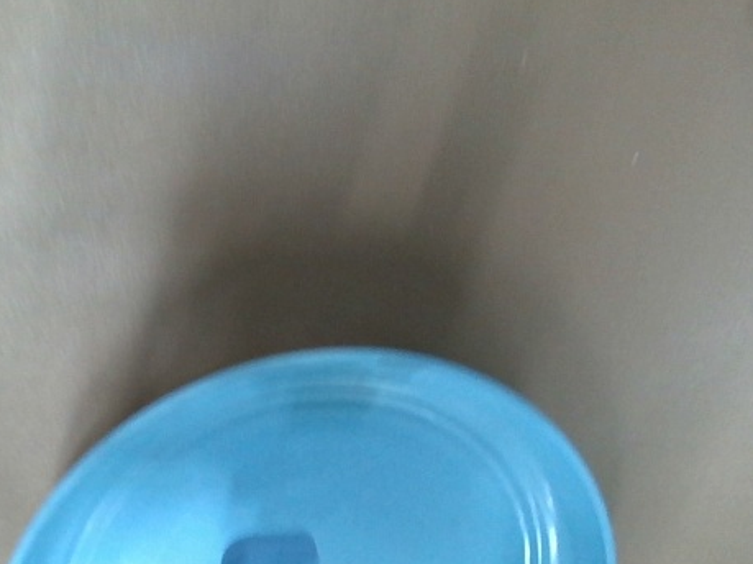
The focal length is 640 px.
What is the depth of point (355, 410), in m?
0.194
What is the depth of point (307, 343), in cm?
19.5
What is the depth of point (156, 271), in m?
0.182
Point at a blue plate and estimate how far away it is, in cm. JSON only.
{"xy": [428, 482], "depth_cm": 20.7}
